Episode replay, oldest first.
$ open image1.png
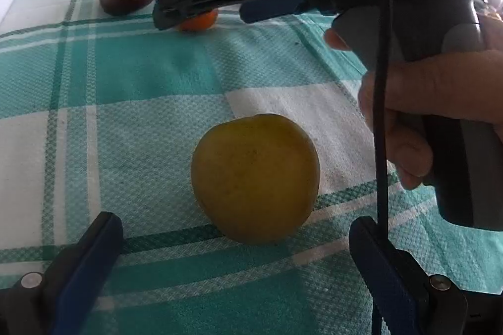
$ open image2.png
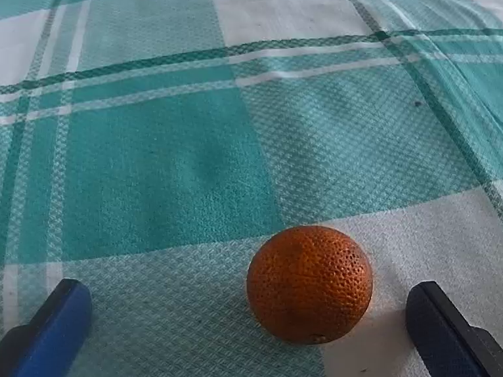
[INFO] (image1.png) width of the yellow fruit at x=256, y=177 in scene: 0.045 m
